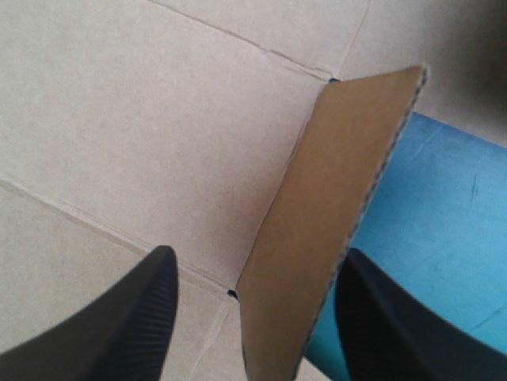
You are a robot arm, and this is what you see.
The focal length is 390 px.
Q: so is the flat board @ 119,119 left of the tool tip or what
True or false?
A: True.
Q: in gripper frame, up/down to the flat board @ 119,119?
A: Up: 0.032 metres.
Q: What is the depth gap between the gripper fingertips and the flat board @ 119,119, along the approach direction only?
A: Approx. 0.073 metres.
